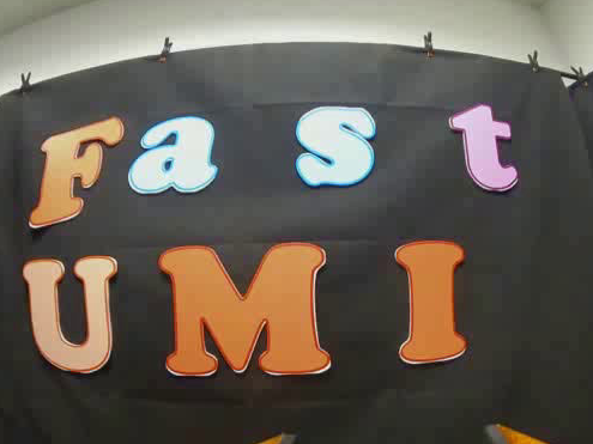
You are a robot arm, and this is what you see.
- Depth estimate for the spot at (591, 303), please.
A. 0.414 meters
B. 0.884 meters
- B.
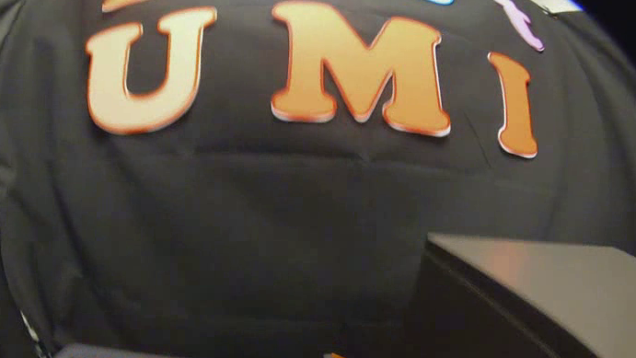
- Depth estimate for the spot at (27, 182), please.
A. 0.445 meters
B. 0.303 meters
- A.
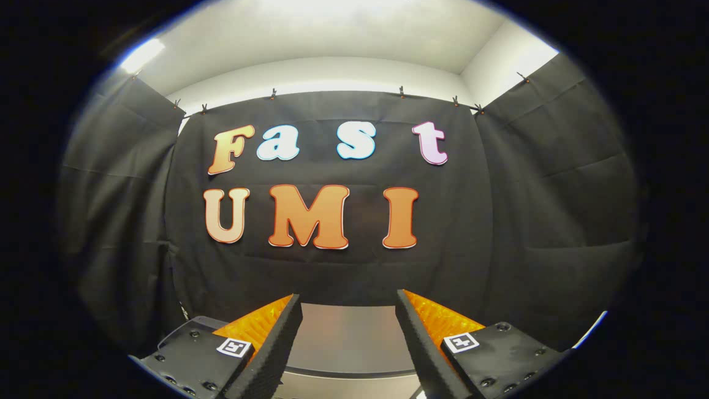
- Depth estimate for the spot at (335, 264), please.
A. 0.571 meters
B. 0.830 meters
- B.
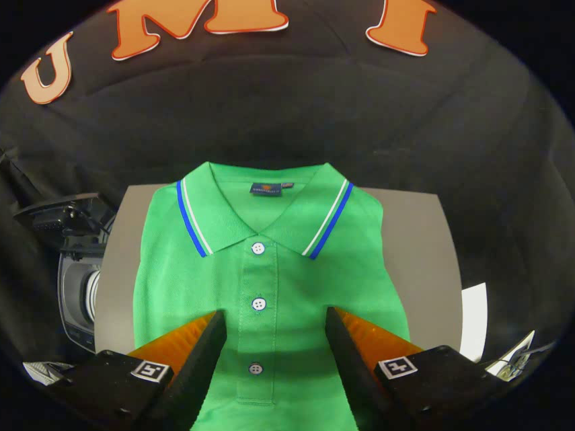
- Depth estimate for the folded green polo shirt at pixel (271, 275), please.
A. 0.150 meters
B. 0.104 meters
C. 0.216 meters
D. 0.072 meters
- A.
